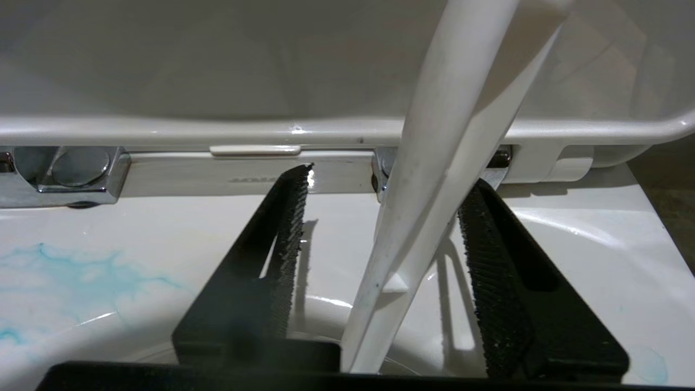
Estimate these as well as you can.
- Could you tell me how far apart pixel (352, 266) and pixel (38, 109) really are?
[A] 36 centimeters [B] 13 centimeters [C] 21 centimeters [D] 8 centimeters
- B
- If I'm looking through this camera, how far away is pixel (126, 222)?
[A] 15 centimeters [B] 8 centimeters [C] 4 centimeters
- A
- Range to pixel (179, 224)?
[A] 28 centimeters [B] 53 centimeters [C] 99 centimeters [D] 15 centimeters
- D
- camera to pixel (217, 281) distance pls
[A] 11 centimeters [B] 8 centimeters [C] 17 centimeters [D] 5 centimeters
- B
- depth from camera for pixel (131, 191)
[A] 28 centimeters [B] 9 centimeters [C] 16 centimeters [D] 51 centimeters
- C
- Is the gap between the camera and pixel (352, 266) smaller than 9 centimeters?
[A] Yes [B] No
- B
- For this image, determine the depth of pixel (38, 109).
[A] 12 centimeters [B] 25 centimeters [C] 17 centimeters [D] 36 centimeters
- A
- At what distance from the camera does pixel (67, 267) appear?
[A] 23 centimeters [B] 39 centimeters [C] 14 centimeters
- C
